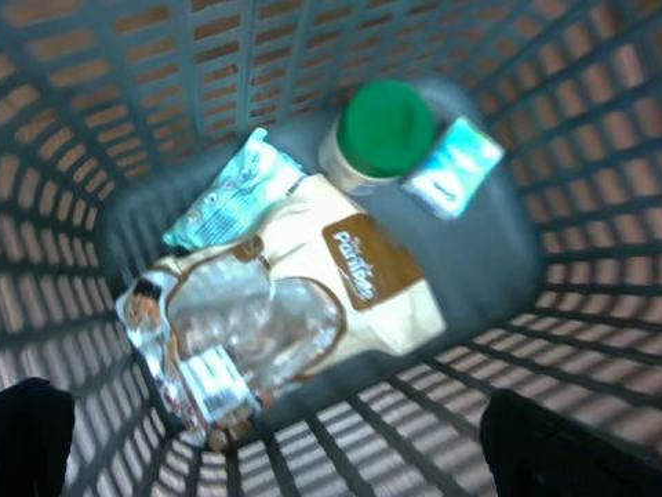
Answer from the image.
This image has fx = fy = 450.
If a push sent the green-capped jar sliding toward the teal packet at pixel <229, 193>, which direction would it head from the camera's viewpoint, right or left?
left
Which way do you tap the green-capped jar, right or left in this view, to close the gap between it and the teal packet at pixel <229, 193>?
left
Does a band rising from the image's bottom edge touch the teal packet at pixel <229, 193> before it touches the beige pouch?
no
